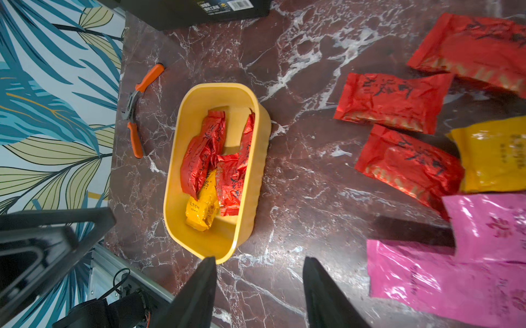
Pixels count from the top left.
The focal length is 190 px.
**Question:** Would the test x > width / 2 evaluate to true for the red tea bag at x=388, y=100?
**Answer:** yes

**Question:** If you reflected this image in a mirror held along its side edge, would the reflection show the yellow sachet at x=201, y=208 to the left or right of the red sachet at x=399, y=160?
**Answer:** right

**Question:** Asked which side of the yellow sachet at x=201, y=208 the red sachet at x=399, y=160 is on, which answer would be a lie, right or left?
**Answer:** left

